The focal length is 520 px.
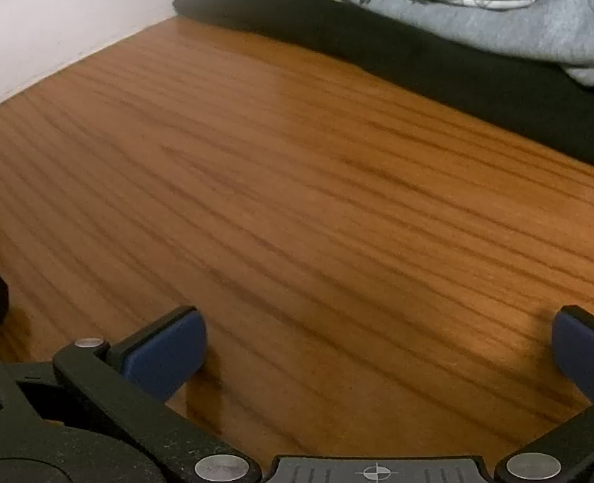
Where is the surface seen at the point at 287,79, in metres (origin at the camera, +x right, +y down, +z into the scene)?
(-0.006, -0.086, 0.270)

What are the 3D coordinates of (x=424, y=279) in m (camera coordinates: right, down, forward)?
(0.040, 0.013, 0.163)

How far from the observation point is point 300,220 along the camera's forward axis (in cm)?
19.0

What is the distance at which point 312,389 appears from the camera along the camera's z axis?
141mm

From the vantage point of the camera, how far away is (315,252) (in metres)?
0.18

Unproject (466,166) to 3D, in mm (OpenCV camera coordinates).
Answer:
(68, -30, 203)

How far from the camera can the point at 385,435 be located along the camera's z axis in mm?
128

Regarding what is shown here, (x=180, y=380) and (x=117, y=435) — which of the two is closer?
(x=117, y=435)

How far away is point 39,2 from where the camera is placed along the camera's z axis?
0.939 ft

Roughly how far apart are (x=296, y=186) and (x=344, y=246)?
3.9cm

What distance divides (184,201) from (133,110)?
0.299ft

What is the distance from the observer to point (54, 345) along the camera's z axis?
15.9cm

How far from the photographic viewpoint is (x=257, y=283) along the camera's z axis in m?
0.17

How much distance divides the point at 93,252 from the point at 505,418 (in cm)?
15.1

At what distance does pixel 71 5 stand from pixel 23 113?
83mm

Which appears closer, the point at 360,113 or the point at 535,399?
the point at 535,399

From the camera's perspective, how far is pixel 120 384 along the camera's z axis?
0.08 metres

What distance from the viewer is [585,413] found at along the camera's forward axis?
6.4 centimetres

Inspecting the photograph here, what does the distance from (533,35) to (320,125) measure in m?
0.12

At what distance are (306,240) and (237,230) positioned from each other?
0.03 meters

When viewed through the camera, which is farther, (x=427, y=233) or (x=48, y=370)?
(x=427, y=233)

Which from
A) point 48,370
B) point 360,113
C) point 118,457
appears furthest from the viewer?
point 360,113

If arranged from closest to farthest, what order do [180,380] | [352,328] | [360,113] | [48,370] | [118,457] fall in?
[118,457] < [48,370] < [180,380] < [352,328] < [360,113]
